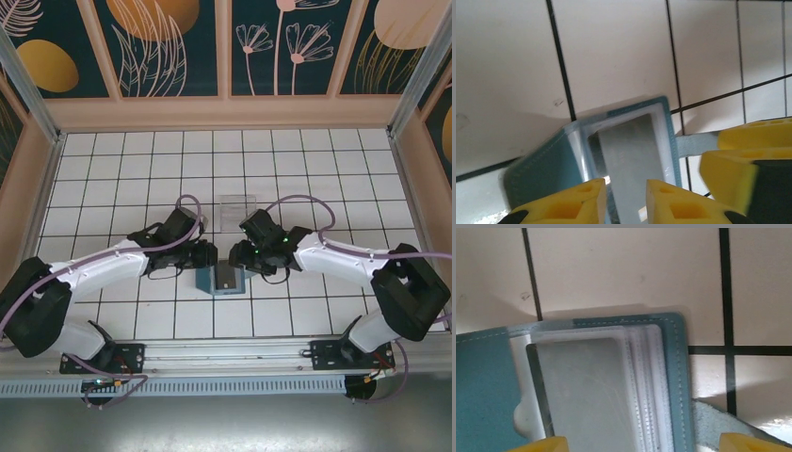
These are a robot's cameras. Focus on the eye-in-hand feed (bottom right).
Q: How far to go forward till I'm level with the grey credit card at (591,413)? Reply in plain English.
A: 5.3 centimetres from the fingertips.
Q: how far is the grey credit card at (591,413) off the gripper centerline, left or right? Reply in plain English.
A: It's 2.6 centimetres left.
